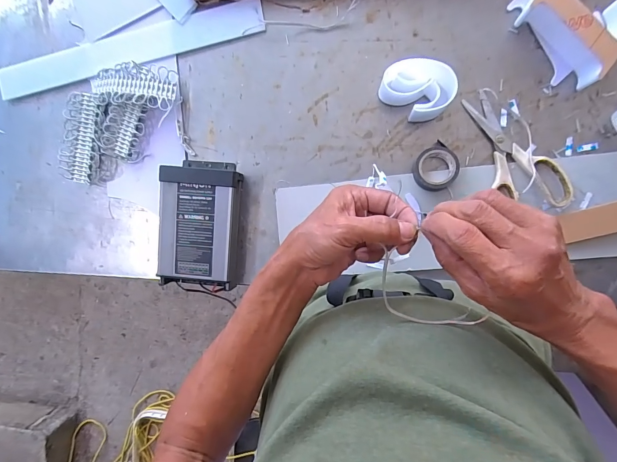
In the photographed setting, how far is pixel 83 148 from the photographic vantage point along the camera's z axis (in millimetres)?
526

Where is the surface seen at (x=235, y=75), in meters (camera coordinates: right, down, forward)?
(-0.113, -0.235, 0.512)

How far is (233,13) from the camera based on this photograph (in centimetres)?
50.6

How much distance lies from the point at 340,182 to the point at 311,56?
0.189 meters

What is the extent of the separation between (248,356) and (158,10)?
52.9 centimetres

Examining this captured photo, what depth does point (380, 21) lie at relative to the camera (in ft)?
1.595

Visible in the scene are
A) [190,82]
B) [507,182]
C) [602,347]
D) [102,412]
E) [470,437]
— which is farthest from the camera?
[102,412]

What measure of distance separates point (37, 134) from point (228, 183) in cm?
37.3

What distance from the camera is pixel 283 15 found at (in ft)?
1.646

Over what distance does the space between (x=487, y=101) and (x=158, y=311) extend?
52.20 inches

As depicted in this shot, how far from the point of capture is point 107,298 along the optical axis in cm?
134.4

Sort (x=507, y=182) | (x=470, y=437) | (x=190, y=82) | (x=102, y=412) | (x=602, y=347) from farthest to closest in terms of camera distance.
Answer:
(x=102, y=412) → (x=190, y=82) → (x=507, y=182) → (x=602, y=347) → (x=470, y=437)

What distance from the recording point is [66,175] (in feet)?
1.729

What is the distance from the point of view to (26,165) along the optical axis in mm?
551

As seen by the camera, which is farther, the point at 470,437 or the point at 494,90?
the point at 494,90

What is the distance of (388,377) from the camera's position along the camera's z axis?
0.805ft

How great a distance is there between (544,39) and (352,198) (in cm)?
37.5

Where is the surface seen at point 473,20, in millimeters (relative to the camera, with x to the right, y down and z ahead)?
(225, -286, 475)

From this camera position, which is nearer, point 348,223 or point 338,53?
point 348,223

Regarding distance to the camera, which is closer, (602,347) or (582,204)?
(602,347)

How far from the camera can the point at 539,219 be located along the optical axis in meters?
0.247

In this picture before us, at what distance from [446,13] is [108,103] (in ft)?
1.674

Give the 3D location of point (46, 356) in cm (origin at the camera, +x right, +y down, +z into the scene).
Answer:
(-113.9, 54.5, 137.3)
